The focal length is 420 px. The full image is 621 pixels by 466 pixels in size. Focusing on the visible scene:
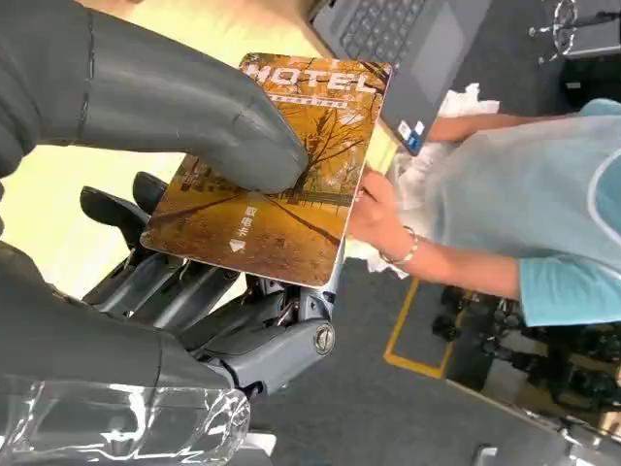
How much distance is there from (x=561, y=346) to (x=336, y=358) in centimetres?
108.3

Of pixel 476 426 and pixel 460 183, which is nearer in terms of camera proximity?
pixel 460 183

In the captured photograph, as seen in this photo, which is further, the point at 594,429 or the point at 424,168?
the point at 594,429

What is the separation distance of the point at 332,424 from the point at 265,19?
1.819 m

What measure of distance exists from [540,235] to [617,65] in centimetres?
261.8

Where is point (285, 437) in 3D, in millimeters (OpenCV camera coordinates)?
(-102, 826, 1679)

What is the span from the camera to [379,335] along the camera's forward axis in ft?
6.590

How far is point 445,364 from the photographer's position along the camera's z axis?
2451 mm

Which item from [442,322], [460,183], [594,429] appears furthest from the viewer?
[442,322]

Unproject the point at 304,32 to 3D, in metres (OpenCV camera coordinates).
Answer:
(-0.007, -0.214, 0.448)

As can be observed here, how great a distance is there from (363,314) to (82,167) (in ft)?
5.498

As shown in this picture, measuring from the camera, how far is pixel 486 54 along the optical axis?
7.223 feet

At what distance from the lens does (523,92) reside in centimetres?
256.3

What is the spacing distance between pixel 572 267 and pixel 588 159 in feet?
0.647

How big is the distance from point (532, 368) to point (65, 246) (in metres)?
2.164

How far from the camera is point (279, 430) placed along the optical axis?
1648 millimetres

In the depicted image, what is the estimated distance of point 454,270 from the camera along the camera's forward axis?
2.312 feet

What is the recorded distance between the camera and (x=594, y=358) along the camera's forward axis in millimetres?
1815

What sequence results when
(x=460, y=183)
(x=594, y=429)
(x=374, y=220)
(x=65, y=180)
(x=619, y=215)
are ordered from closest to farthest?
1. (x=65, y=180)
2. (x=374, y=220)
3. (x=619, y=215)
4. (x=460, y=183)
5. (x=594, y=429)

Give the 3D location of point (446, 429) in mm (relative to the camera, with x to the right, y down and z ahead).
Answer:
(853, 1235, 2645)

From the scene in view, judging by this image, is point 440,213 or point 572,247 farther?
point 440,213

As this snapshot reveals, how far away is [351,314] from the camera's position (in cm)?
184.8

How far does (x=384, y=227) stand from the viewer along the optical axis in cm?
53.1
